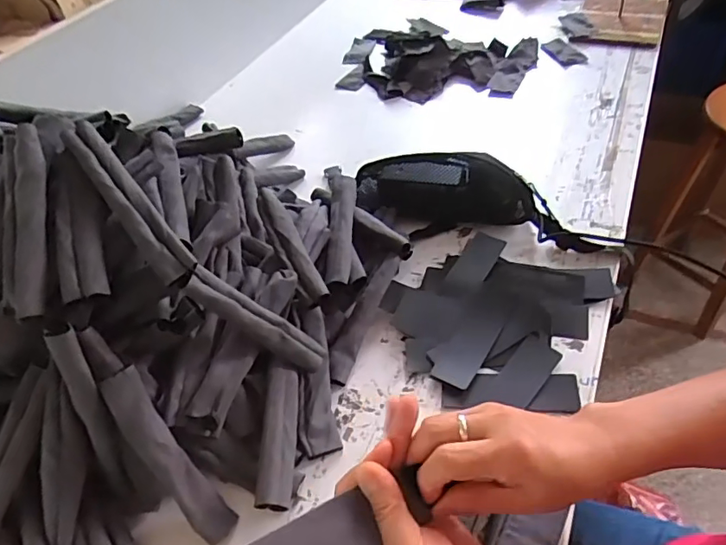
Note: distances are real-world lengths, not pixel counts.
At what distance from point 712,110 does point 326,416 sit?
3.904 feet

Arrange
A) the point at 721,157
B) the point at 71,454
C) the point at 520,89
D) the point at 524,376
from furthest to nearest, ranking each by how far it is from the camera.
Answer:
the point at 721,157
the point at 520,89
the point at 524,376
the point at 71,454

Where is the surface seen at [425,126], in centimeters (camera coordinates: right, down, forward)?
(12.7, -29.5, 104.7)

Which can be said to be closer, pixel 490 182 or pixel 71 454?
pixel 71 454

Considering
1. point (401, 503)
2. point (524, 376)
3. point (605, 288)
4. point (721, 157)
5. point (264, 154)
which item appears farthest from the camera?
point (721, 157)

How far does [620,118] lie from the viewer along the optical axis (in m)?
0.931

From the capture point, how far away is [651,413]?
36.6cm

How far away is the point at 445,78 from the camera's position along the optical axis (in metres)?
1.078

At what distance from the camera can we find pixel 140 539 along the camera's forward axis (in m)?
0.512

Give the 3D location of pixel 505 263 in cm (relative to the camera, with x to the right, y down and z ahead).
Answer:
(19.4, -1.2, 70.1)

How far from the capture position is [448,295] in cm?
67.0

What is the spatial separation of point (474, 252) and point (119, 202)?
0.442 metres

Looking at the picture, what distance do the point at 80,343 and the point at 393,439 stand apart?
29.8cm

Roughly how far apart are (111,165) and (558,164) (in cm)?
67.5

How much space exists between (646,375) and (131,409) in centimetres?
134.9

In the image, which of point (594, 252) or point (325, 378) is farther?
point (594, 252)

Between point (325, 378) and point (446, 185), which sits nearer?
point (325, 378)

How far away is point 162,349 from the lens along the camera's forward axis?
0.524 metres

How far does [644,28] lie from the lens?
114.2 cm

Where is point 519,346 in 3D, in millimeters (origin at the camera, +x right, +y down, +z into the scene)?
(187, 88, 611)

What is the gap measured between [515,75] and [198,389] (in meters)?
0.905

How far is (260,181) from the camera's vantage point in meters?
0.866

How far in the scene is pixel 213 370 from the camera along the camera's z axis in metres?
0.532
